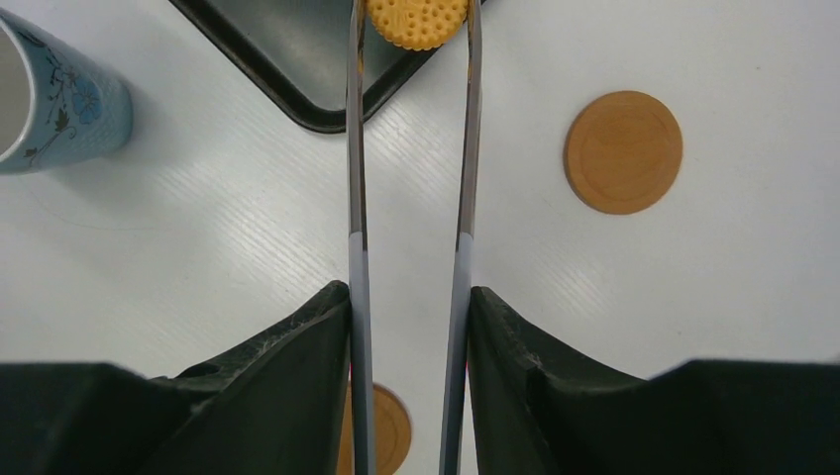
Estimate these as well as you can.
- Should the camera pan left to bring the black tray located at (281,37) to the centre of the shot?
- Yes.
- Dragging the blue cup located at (65,118) to the left in the image: toward the centre or away from the centre?
- Away from the centre.
- Nudging the black tray located at (281,37) so it sits further from the image's vertical centre line means moving it which way, right or left?
- Left.
